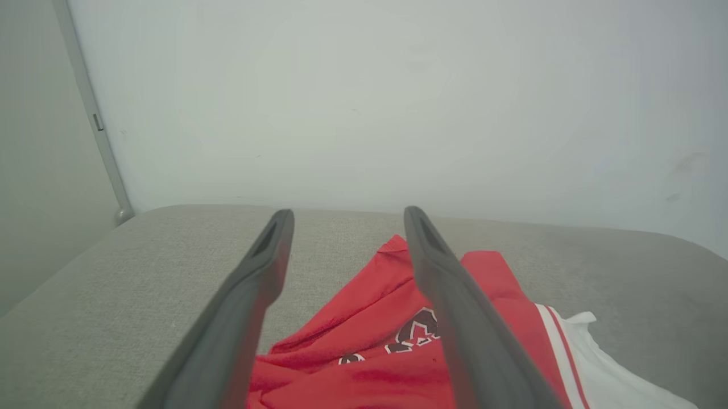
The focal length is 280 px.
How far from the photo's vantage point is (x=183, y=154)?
24.52 inches

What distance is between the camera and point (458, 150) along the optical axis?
2.040 ft

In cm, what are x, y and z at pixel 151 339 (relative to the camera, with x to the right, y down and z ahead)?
(-19.9, 13.7, 25.5)

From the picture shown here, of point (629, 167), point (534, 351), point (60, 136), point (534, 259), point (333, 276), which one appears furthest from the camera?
point (629, 167)

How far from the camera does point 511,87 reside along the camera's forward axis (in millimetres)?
567

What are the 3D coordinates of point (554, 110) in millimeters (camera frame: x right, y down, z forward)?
(412, -183, 588)

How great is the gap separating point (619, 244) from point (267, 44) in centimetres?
73.4

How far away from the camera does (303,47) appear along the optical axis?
1.739 feet

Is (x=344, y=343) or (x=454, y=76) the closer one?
(x=344, y=343)

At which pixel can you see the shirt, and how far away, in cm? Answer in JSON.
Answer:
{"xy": [364, 335], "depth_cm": 24.9}

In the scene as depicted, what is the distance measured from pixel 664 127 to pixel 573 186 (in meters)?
0.237

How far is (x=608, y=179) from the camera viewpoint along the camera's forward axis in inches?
26.11

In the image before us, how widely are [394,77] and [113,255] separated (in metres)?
0.545

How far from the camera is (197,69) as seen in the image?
1.781 ft

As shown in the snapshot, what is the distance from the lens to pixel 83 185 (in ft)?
1.816

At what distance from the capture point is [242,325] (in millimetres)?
64

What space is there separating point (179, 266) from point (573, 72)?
77.2 centimetres

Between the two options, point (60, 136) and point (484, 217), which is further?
point (484, 217)
